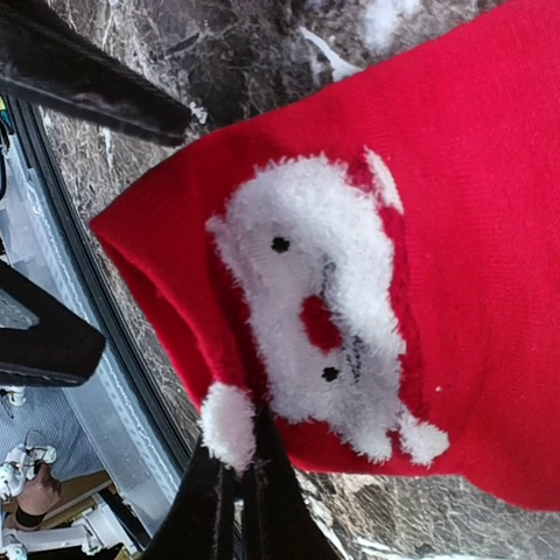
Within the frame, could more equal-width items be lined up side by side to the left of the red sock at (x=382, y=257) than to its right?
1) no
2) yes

2)

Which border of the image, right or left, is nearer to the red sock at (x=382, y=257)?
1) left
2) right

2)

